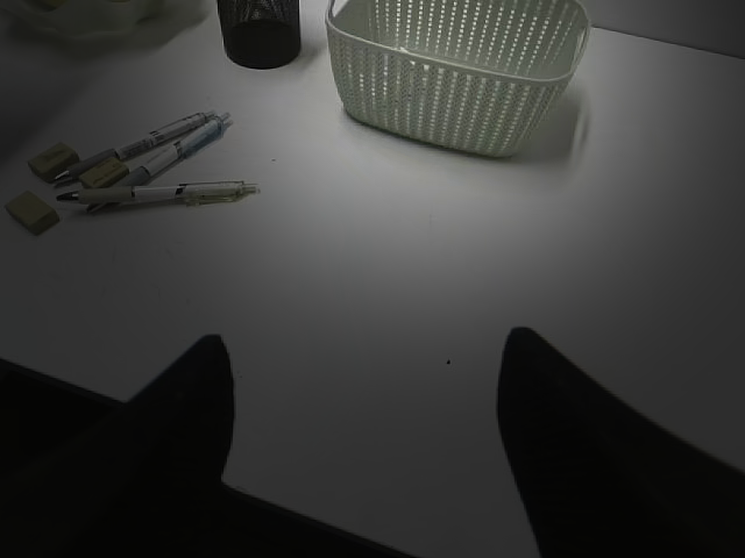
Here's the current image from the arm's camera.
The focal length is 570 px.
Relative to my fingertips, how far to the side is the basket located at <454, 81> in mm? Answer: Right by 71 mm
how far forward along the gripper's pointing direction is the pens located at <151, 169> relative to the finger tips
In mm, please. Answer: 348 mm
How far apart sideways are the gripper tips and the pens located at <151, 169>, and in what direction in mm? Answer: Left by 166 mm
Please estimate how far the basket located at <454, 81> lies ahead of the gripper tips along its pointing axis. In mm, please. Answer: 350 mm
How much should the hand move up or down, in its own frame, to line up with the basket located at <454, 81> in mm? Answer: Up by 15 mm
